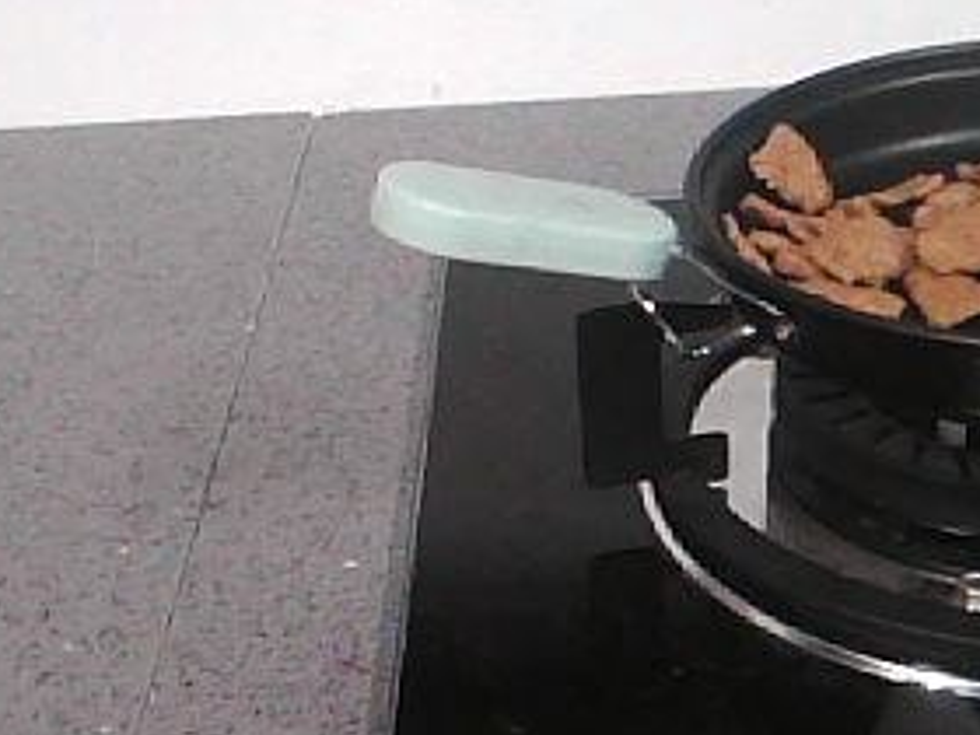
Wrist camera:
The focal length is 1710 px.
How long do you think the pale-green handle is?
A. 6.3 cm
B. 12.2 cm
A. 6.3 cm
please estimate depth for the pale-green handle
A. 72.2 cm
B. 156.1 cm
C. 33.4 cm
C. 33.4 cm
